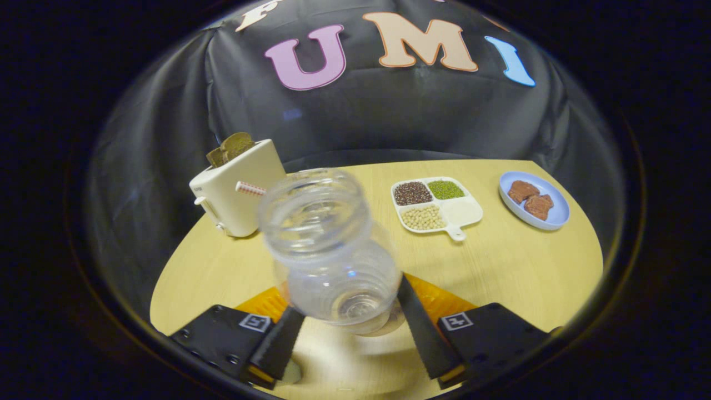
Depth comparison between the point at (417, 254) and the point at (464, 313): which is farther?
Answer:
The point at (417, 254)
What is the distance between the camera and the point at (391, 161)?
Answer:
26 in
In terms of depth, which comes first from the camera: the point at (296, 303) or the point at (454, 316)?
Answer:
The point at (454, 316)
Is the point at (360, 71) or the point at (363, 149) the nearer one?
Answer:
The point at (360, 71)
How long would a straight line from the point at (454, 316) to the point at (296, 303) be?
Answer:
3 in
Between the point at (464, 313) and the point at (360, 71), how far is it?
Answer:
27 in
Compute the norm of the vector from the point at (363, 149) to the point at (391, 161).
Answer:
5 in
